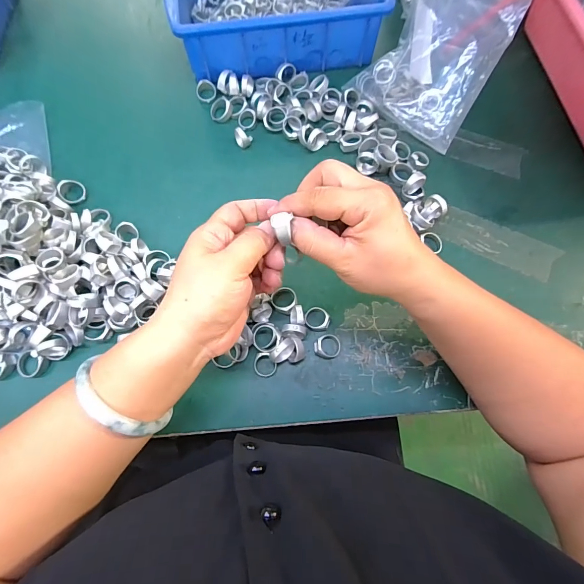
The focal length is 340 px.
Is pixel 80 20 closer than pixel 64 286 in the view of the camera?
No

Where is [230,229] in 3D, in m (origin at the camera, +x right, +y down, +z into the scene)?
(-0.045, -0.045, 0.245)

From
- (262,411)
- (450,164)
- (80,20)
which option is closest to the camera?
(262,411)

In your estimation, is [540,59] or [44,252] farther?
[540,59]

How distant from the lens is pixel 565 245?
0.347 meters

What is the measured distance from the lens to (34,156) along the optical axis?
0.367 meters

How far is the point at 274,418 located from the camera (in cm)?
29.8

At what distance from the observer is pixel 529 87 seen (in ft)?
1.367

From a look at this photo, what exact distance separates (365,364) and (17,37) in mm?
600

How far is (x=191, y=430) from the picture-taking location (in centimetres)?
29.4

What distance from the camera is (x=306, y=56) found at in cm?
40.1

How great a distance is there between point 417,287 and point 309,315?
0.122 m

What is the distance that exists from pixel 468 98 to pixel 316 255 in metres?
0.294

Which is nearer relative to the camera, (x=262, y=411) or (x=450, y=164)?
(x=262, y=411)

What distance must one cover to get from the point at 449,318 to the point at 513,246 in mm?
179

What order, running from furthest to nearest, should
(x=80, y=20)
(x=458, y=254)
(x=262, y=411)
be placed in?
(x=80, y=20) → (x=458, y=254) → (x=262, y=411)

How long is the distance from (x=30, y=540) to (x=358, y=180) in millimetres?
304

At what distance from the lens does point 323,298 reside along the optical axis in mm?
333

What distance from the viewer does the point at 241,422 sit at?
0.297m

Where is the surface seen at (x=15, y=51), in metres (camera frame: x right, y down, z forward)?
(-0.355, -0.309, 0.433)

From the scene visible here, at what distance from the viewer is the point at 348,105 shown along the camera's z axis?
0.387 metres

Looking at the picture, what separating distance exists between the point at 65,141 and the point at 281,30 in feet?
0.901

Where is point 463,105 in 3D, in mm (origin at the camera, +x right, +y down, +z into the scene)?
(190, -206, 372)
